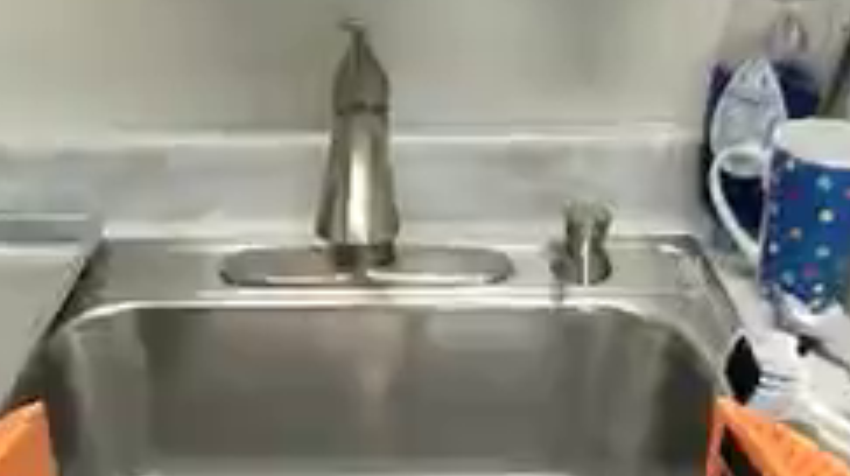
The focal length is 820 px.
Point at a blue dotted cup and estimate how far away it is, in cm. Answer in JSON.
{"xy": [827, 166], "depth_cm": 58.4}
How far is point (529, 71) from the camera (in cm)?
72.7
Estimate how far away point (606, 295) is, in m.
0.674
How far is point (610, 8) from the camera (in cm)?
69.6
